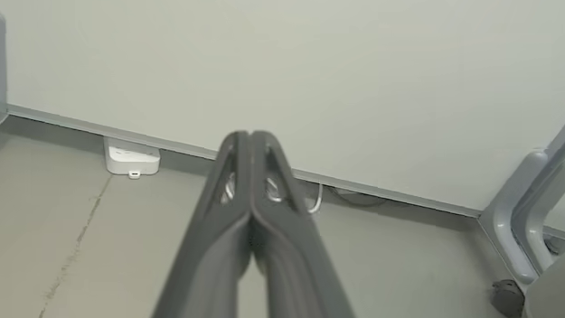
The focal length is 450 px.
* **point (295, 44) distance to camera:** 677 millimetres
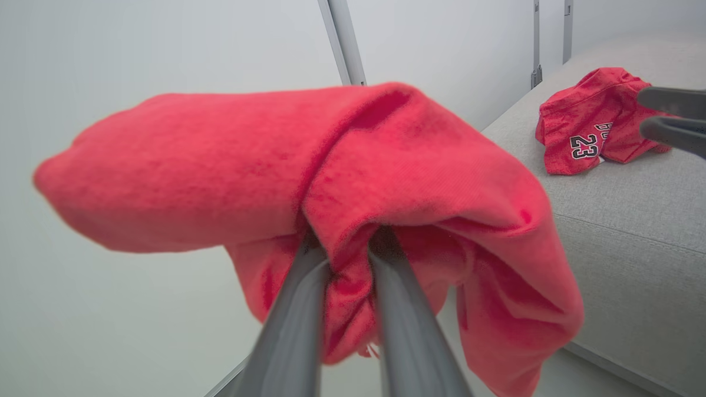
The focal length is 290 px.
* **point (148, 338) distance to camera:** 525 millimetres
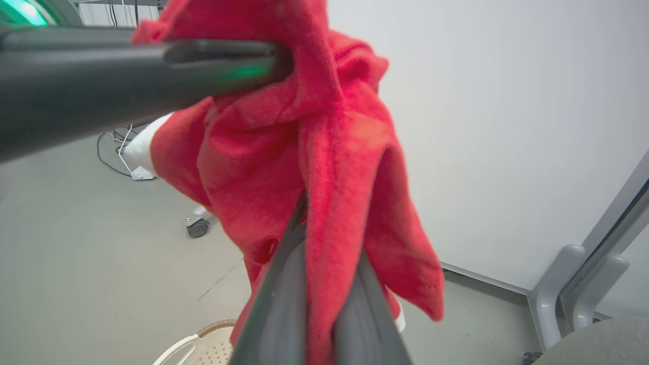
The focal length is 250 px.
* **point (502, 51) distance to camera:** 414 millimetres
